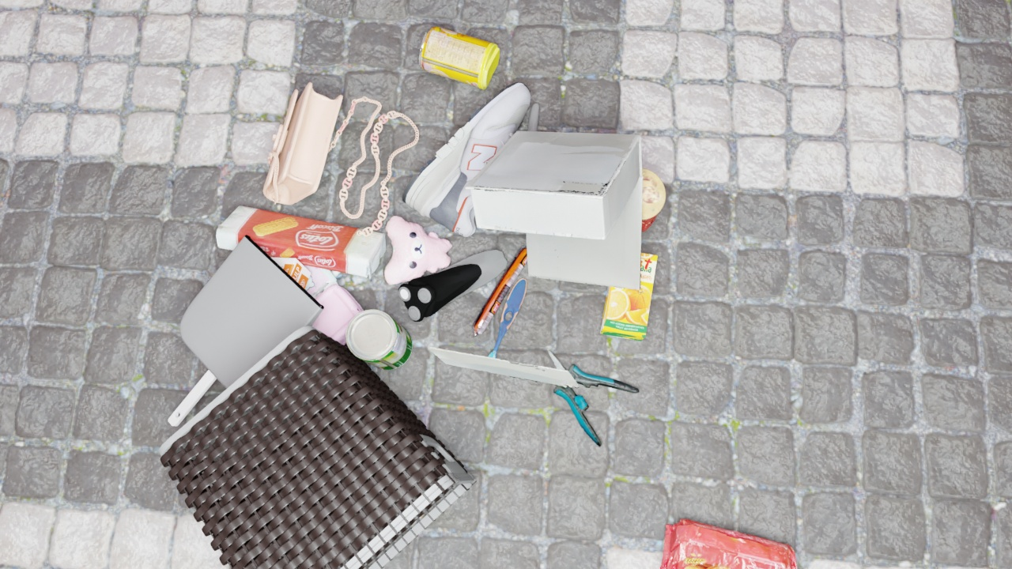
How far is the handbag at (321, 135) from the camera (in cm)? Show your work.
Edge pixels: (289, 99), (417, 144)
Actual size parallel to the image plane ≈ 19.7 cm
Size in pixels = √((417 - 289)² + (144 - 99)²) = 136 px
Focal length ≈ 730 px
Depth = focal length · actual size / size in pixels = 730 · 19.7 / 136 = 105.7 cm
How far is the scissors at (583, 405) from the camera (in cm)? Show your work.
Edge pixels: (549, 352), (600, 445)
Actual size parallel to the image plane ≈ 14.6 cm
Size in pixels = √((600 - 549)² + (445 - 352)²) = 106 px
Depth = focal length · actual size / size in pixels = 730 · 14.6 / 106 = 100.5 cm
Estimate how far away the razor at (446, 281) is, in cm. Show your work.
Edge pixels: (405, 305), (504, 256)
Actual size parallel to the image plane ≈ 15.5 cm
Size in pixels = √((504 - 405)² + (305 - 256)²) = 110 px
Depth = focal length · actual size / size in pixels = 730 · 15.5 / 110 = 102.9 cm
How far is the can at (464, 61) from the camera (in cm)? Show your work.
Edge pixels: (421, 43), (496, 69)
Actual size parallel to the image plane ≈ 11.7 cm
Size in pixels = √((496 - 421)² + (69 - 43)²) = 79 px
Depth = focal length · actual size / size in pixels = 730 · 11.7 / 79 = 108.1 cm
